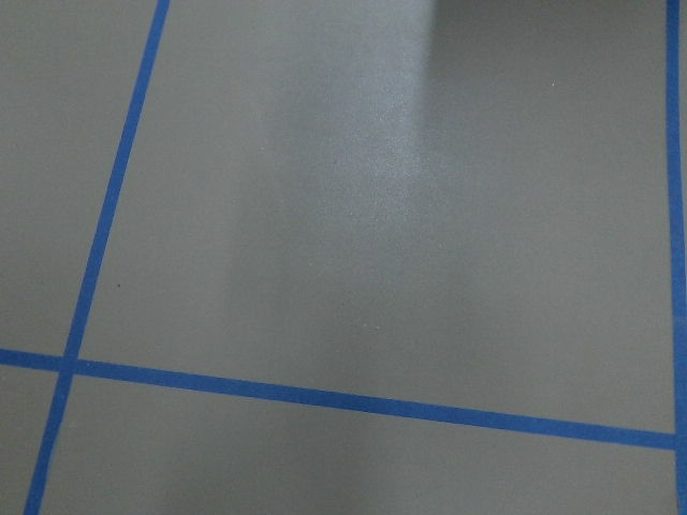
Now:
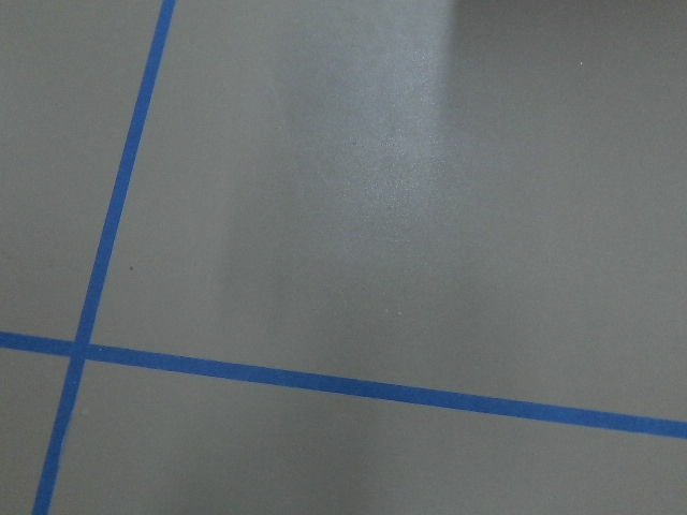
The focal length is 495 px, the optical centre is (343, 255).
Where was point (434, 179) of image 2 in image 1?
[411, 197]
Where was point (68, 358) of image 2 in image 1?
[56, 373]
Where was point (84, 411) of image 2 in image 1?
[72, 425]
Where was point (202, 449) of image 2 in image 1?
[186, 461]
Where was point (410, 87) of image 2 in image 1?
[388, 108]
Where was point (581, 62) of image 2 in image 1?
[553, 83]
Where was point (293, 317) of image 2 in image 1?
[275, 331]
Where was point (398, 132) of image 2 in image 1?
[377, 152]
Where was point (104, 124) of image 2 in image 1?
[93, 146]
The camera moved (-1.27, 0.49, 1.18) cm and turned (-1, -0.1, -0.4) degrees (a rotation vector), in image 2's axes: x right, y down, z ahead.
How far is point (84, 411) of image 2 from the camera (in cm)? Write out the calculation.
Match in image 1: (72, 425)
Lens distortion: small
With the camera's turn undone = (72, 425) rotated by (1, 0.1, 0.4) degrees = (74, 413)
Shift in x = 74 − 84 = -10 px
Pixels from centre = 74 − 343 = -269 px
Depth = (focal length × move right − pixels from centre × move ahead) / shift = (495 × (-1.27) − (-269) × 1.18) / (-10) = (-628.65 − (-317.42)) / (-10) = -311.23 / (-10) = 31.1 cm
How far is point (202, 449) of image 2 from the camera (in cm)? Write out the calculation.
Match in image 1: (186, 461)
Lens distortion: small
With the camera's turn undone = (186, 461) rotated by (1, 0.1, 0.4) degrees = (187, 450)
Shift in x = 187 − 202 = -15 px
Pixels from centre = 187 − 343 = -156 px
Depth = (focal length × move right − pixels from centre × move ahead) / shift = (495 × (-1.27) − (-156) × 1.18) / (-15) = (-628.65 − (-184.08)) / (-15) = -444.57 / (-15) = 29.6 cm
